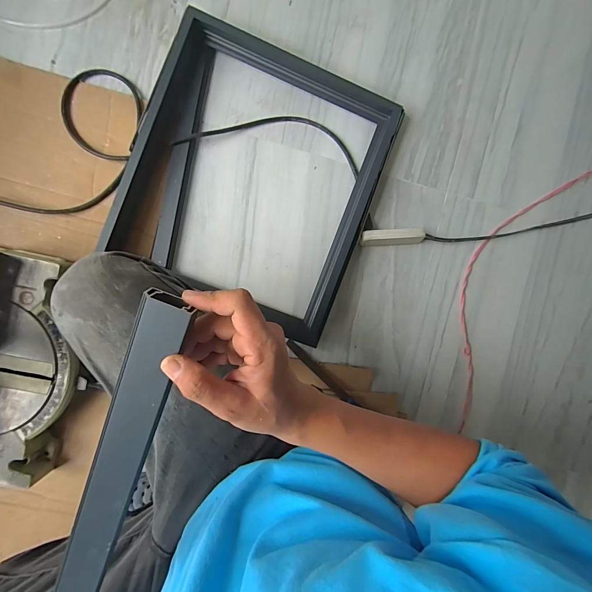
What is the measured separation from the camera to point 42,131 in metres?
0.689

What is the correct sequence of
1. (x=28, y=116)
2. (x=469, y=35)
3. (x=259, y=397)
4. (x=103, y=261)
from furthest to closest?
(x=469, y=35) > (x=28, y=116) > (x=103, y=261) > (x=259, y=397)

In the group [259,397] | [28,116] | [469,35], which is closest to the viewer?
[259,397]

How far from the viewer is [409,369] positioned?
791 millimetres

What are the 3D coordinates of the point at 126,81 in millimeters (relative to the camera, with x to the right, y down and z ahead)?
(-369, -467, 708)

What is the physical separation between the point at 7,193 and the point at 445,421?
111.7 cm

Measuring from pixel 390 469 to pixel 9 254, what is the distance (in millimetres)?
754

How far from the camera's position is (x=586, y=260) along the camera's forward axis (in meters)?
0.825

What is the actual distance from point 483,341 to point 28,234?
42.62 inches

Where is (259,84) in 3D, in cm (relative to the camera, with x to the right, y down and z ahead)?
(-8.3, -47.6, 73.1)

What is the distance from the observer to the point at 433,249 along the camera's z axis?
0.785m

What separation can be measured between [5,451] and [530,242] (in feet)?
4.126

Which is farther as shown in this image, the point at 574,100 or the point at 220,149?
the point at 574,100

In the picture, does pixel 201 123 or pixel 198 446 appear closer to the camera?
pixel 198 446

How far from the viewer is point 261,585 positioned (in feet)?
0.735

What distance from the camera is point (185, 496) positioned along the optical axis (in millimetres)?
378

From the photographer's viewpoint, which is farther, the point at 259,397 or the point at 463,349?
the point at 463,349

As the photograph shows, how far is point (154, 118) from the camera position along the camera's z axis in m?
0.647

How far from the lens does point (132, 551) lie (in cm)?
40.0

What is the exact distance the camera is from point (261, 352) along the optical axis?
0.236m

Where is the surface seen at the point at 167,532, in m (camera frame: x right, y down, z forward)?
(-0.151, 0.276, 0.380)

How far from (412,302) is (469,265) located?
17.0 cm

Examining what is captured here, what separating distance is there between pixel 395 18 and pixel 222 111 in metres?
0.460
